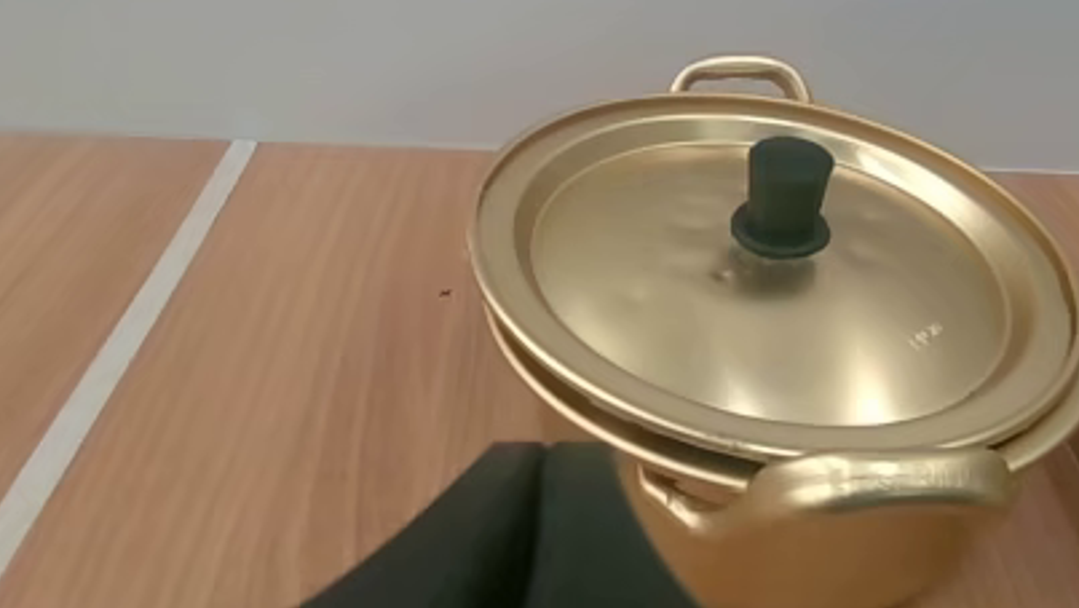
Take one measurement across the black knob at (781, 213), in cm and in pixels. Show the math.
Actual size ≈ 3.3 cm
Opposite edges: (778, 259), (787, 138)
Apparent size = sqrt((787 - 778)^2 + (259 - 138)^2) = 121 px
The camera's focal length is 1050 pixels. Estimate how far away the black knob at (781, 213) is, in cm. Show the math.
Depth = focal length * actual size / apparent size = 1050 * 3.3 / 121 = 28.6 cm
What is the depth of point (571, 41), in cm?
46.5
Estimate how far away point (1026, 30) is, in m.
0.472
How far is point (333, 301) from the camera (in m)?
0.382
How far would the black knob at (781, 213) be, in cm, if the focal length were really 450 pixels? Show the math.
Depth = focal length * actual size / apparent size = 450 * 3.3 / 121 = 12.3 cm
